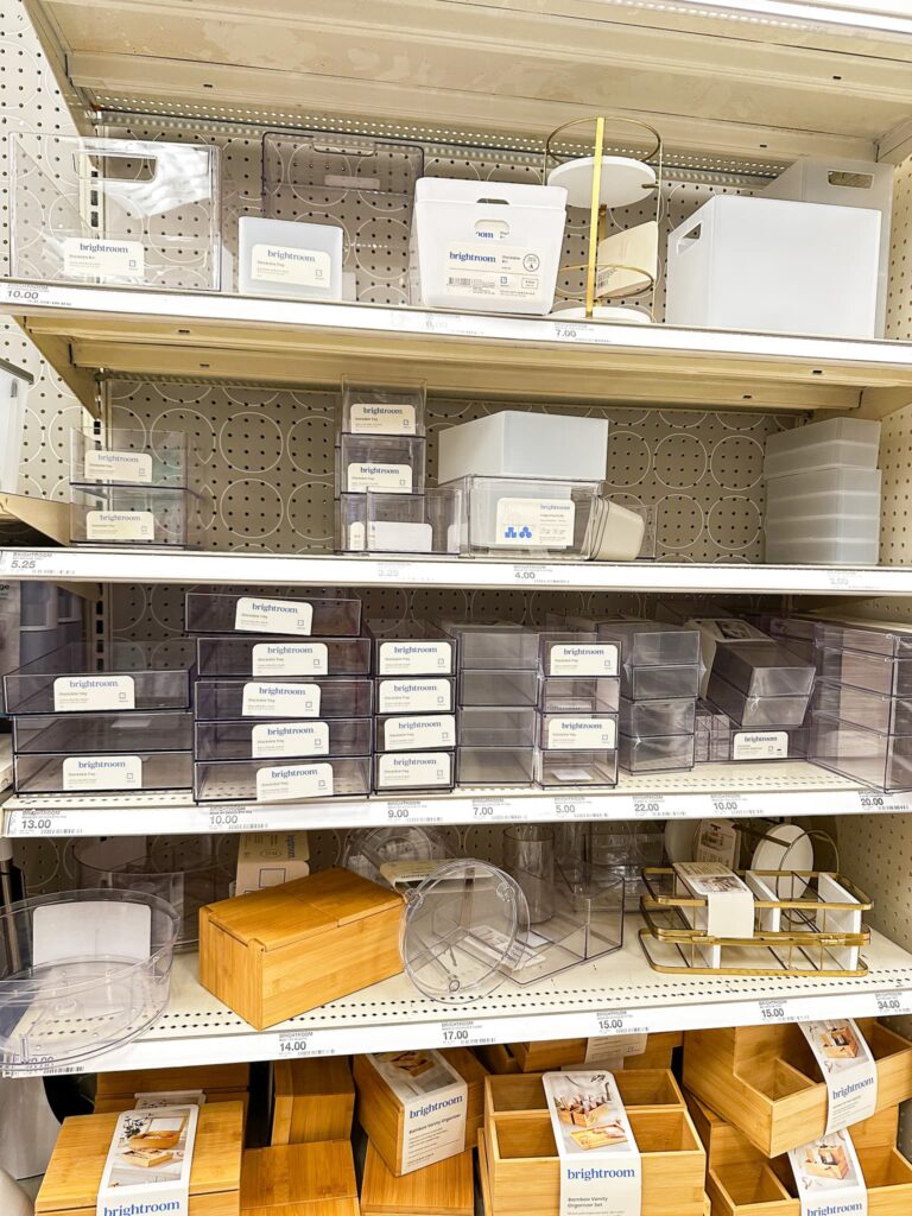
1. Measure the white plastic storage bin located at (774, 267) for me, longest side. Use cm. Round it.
26 centimetres
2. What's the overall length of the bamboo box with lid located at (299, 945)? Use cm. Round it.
25 centimetres
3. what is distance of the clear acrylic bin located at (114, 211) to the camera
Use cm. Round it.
108 centimetres
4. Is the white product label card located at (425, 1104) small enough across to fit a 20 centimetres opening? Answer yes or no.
yes
